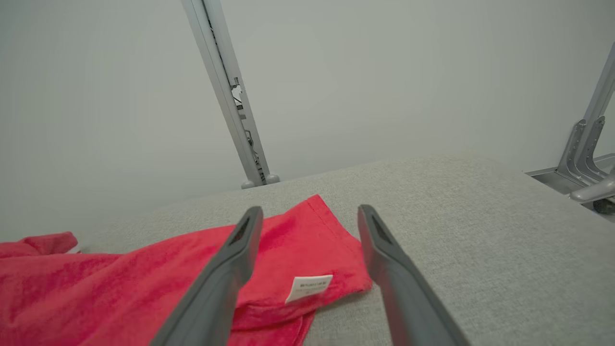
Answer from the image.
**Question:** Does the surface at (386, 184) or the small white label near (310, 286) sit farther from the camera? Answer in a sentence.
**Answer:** Ranking the surface at (386, 184) and the small white label near (310, 286) by depth, the farther comes out as the surface at (386, 184).

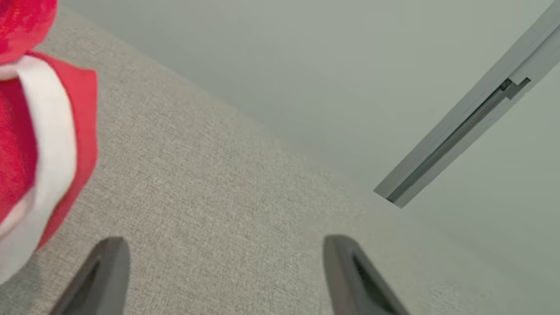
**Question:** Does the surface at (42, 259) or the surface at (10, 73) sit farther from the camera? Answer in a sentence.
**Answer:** Ranking the surface at (42, 259) and the surface at (10, 73) by depth, the farther comes out as the surface at (42, 259).

